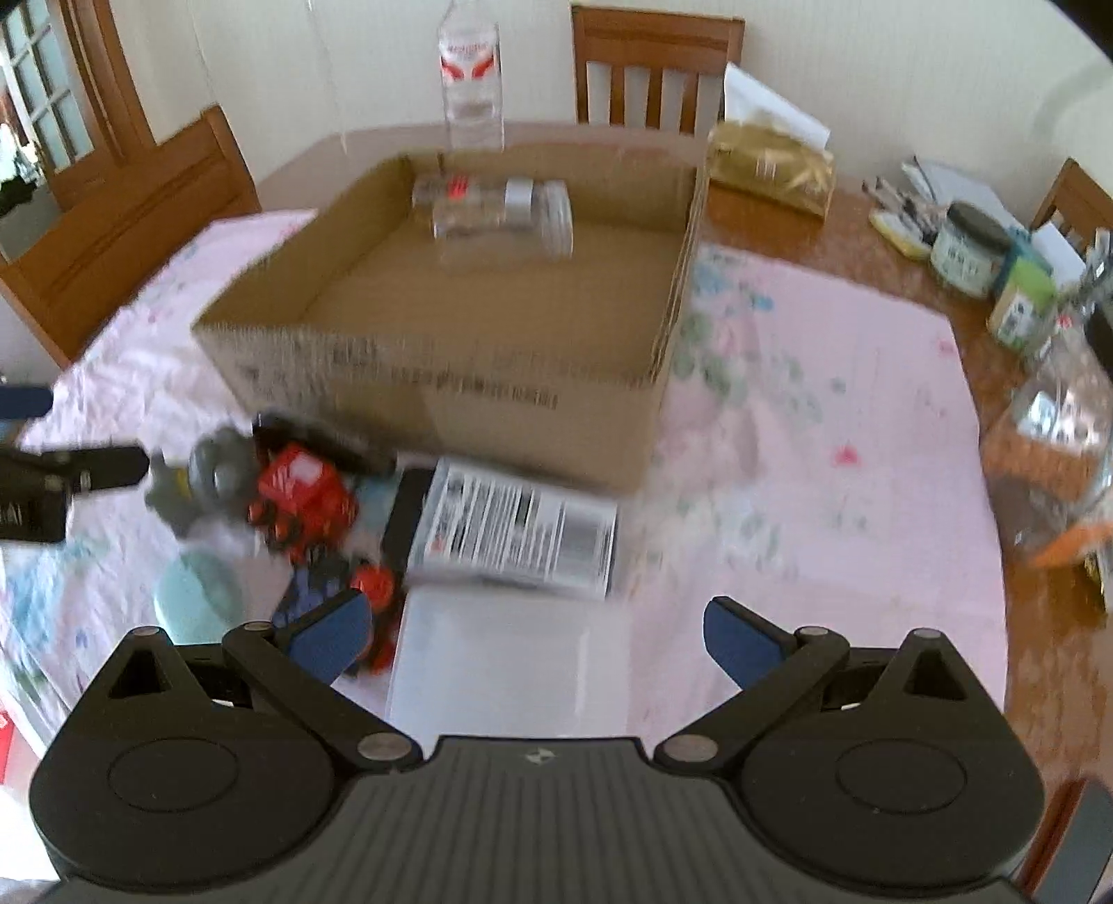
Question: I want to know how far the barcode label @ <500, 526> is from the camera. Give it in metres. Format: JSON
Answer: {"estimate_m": 0.217}

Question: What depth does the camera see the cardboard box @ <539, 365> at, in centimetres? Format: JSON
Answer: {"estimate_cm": 18.5}

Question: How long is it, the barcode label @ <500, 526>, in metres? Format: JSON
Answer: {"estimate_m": 0.077}

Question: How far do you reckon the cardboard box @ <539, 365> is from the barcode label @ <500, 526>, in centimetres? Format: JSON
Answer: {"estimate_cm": 7.1}

